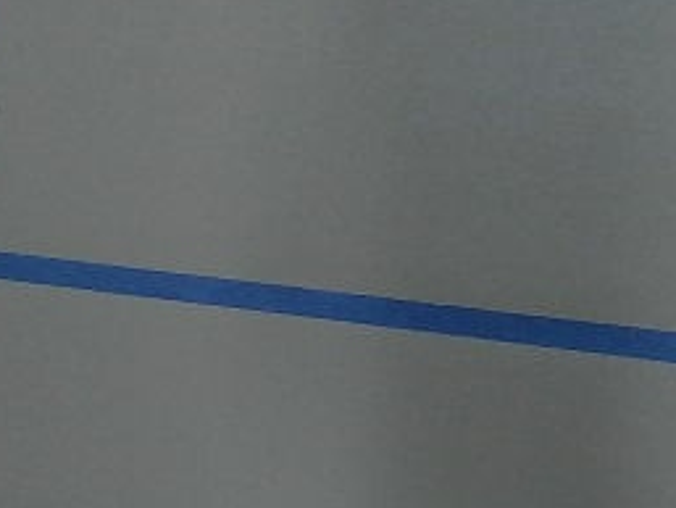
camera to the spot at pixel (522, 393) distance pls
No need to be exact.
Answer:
40 cm
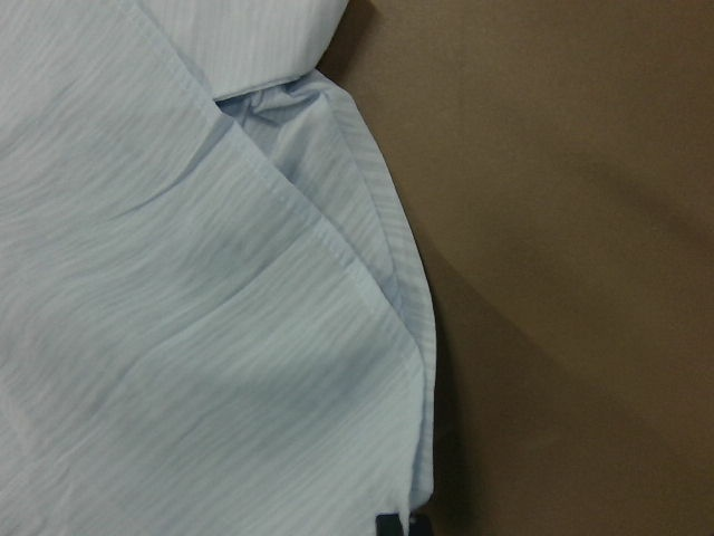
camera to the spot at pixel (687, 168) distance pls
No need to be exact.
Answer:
16 cm
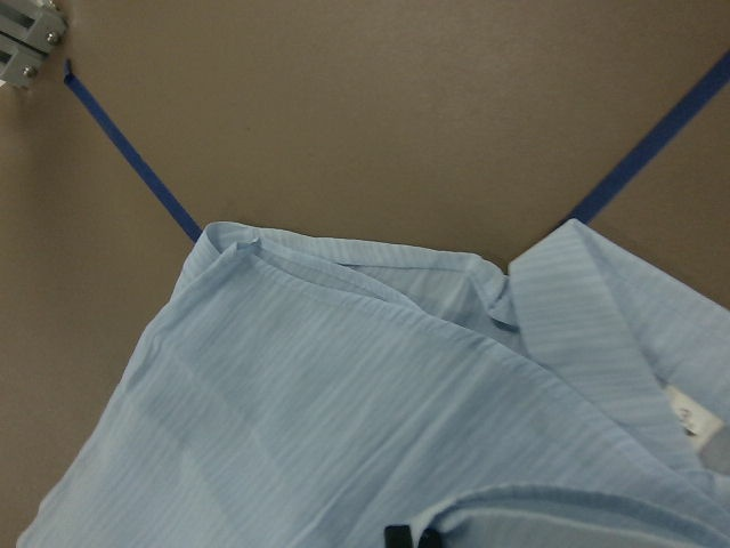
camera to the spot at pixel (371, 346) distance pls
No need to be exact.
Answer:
28 cm
